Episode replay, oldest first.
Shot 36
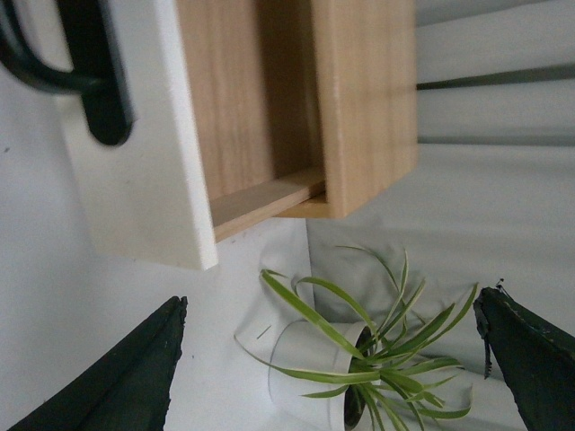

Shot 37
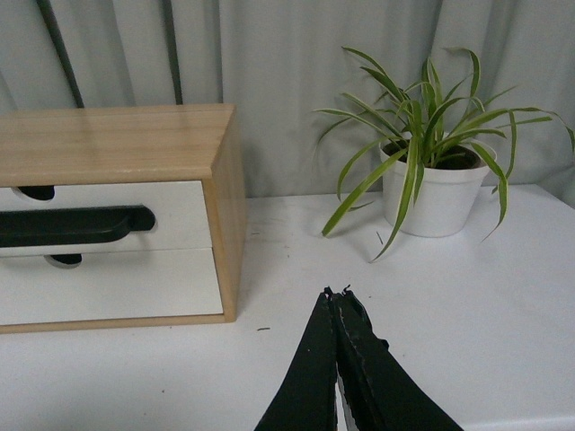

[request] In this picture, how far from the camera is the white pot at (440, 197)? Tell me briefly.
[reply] Approximately 53.4 centimetres.
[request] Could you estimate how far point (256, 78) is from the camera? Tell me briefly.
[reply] I'd estimate 58.6 centimetres.
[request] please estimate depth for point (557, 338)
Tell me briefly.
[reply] Its depth is about 41.0 centimetres.
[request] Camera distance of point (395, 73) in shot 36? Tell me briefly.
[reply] Close to 33.5 centimetres.
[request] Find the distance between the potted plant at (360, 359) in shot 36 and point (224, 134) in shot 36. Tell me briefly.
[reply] 37.5 centimetres or so.
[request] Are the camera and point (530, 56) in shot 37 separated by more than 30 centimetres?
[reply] yes
